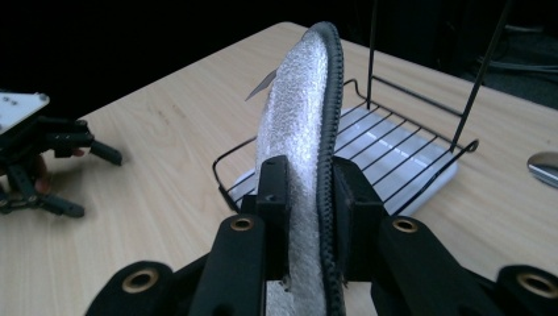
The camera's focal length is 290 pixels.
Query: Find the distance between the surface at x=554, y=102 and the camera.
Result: 129.3 cm.
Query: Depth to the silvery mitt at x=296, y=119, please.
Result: 10.5 cm.
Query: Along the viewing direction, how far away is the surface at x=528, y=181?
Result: 25.9 cm.
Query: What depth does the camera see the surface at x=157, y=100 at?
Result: 49.4 cm.
